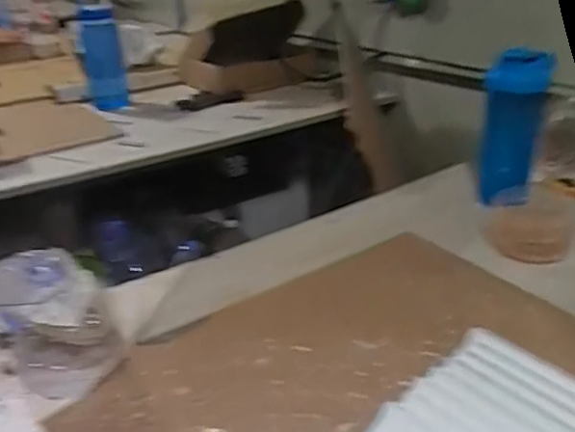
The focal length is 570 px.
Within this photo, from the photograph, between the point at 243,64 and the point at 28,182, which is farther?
the point at 243,64

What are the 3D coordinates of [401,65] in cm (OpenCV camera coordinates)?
(28.8, -38.2, 143.2)

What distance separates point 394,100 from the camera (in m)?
1.537

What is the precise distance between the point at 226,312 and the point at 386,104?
1056 mm

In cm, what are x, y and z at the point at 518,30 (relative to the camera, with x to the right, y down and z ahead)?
(49.0, -39.3, 119.9)

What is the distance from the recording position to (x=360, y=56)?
57.89 inches

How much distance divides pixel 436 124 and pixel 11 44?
1751mm

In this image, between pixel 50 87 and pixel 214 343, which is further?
pixel 50 87

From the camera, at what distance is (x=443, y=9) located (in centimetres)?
123.5

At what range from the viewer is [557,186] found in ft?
2.999

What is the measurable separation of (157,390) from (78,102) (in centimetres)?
138.0

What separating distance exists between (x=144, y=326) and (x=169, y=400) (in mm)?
127

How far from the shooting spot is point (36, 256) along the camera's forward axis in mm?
527

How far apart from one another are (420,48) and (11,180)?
98.8 cm

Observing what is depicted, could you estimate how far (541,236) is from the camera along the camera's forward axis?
704 millimetres

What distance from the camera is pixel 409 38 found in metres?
1.454

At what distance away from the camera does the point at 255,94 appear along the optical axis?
5.456 feet

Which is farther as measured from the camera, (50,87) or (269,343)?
(50,87)

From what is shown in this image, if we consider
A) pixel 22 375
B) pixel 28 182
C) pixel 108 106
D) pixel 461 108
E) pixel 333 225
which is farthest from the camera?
pixel 108 106

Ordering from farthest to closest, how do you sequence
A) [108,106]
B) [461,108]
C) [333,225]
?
[108,106] → [461,108] → [333,225]

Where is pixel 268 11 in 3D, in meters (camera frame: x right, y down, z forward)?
(-0.052, -0.549, 1.516)

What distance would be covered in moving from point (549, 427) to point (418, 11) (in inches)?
42.37

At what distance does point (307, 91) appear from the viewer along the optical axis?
1537 millimetres
